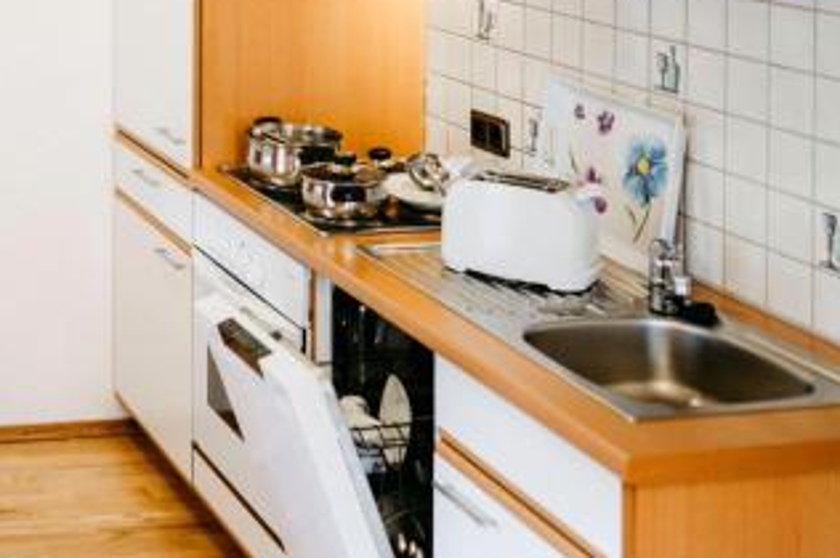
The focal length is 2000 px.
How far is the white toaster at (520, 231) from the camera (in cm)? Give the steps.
Edge pixels: (440, 231), (599, 231)
Physical size ≈ 27.1 cm
Size in the image = 599 - 440 = 159 px
Depth = focal length · physical size / size in the image = 2000 · 27.1 / 159 = 340.9 cm
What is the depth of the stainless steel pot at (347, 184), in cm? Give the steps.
Edge pixels: (299, 191), (384, 191)
Physical size ≈ 17.2 cm
Size in the image = 384 - 299 = 85 px
Depth = focal length · physical size / size in the image = 2000 · 17.2 / 85 = 404.7 cm
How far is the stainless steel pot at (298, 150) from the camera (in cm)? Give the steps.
Edge pixels: (245, 146), (341, 146)
Physical size ≈ 21.4 cm
Size in the image = 341 - 245 = 96 px
Depth = focal length · physical size / size in the image = 2000 · 21.4 / 96 = 445.8 cm
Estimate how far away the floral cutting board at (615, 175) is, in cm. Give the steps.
Edge pixels: (550, 81), (643, 272)
Physical size ≈ 38.9 cm
Size in the image = √((643 - 550)² + (272 - 81)²) = 212 px
Depth = focal length · physical size / size in the image = 2000 · 38.9 / 212 = 367.0 cm
